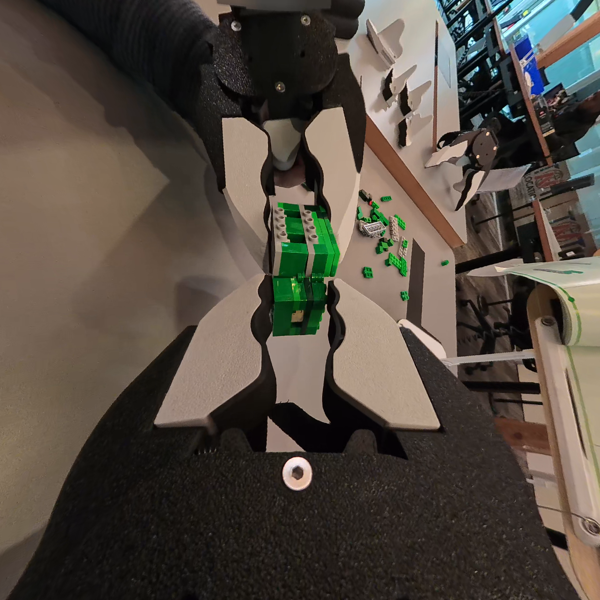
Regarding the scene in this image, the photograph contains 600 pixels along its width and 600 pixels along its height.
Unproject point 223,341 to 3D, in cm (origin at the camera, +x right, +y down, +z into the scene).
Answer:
(-2.6, 1.4, 8.6)

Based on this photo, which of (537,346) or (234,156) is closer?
(234,156)

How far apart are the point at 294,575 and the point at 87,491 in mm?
43

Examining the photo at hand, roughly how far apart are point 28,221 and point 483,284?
371.0cm

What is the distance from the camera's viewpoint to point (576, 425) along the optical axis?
0.242 metres

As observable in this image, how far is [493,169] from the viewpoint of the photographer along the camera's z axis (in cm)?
282.0

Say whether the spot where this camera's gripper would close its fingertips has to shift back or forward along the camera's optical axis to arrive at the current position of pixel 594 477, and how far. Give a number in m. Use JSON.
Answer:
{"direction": "forward", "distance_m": 0.083}

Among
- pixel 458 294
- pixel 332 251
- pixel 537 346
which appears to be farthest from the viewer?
pixel 458 294

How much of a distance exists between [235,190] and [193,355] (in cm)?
10.6

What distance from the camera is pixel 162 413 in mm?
64

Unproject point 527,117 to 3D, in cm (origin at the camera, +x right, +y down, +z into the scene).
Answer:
(204.8, -163.5, 226.1)

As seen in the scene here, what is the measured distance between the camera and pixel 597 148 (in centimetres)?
370.2

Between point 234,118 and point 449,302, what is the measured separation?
55.4 centimetres

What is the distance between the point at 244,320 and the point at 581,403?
0.354 m

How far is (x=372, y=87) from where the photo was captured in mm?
463

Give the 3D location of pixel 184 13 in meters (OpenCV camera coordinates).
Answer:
(-0.084, -0.209, 0.183)

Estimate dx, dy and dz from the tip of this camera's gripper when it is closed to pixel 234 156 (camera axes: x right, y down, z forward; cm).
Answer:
(-3.8, -7.4, 0.4)

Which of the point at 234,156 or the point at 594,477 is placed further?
the point at 594,477

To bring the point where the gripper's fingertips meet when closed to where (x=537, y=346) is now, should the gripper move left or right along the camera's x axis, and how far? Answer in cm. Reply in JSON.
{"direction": "right", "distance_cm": 28.1}

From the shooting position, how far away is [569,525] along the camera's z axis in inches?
8.78

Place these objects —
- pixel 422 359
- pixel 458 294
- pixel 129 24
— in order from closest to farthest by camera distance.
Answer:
pixel 422 359
pixel 129 24
pixel 458 294

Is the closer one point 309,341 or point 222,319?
point 222,319

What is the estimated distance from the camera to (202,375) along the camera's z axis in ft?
0.242

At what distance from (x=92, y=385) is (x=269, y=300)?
13.4cm

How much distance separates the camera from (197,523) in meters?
0.043

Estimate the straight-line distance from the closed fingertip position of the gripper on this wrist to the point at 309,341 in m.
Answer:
0.148

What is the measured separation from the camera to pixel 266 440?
222 mm
